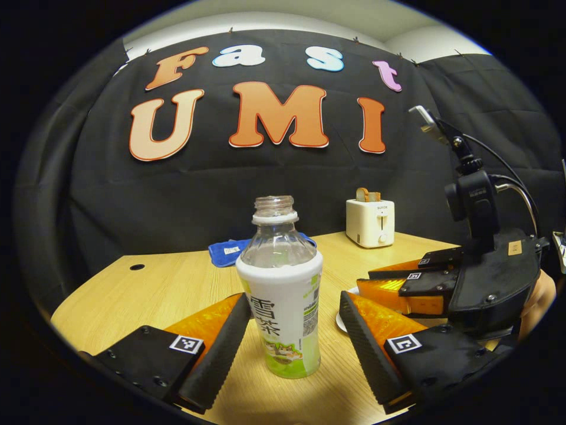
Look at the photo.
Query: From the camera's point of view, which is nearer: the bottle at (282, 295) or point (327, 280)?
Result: I'd say the bottle at (282, 295).
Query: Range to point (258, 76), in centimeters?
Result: Looks like 53.3cm.
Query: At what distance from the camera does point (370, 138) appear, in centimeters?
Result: That's 68.3cm.
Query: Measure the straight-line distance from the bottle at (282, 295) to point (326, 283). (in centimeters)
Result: 28.1cm
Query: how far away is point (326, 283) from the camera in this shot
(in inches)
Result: The depth is 13.7in.
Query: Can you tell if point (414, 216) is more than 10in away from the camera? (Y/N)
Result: Y
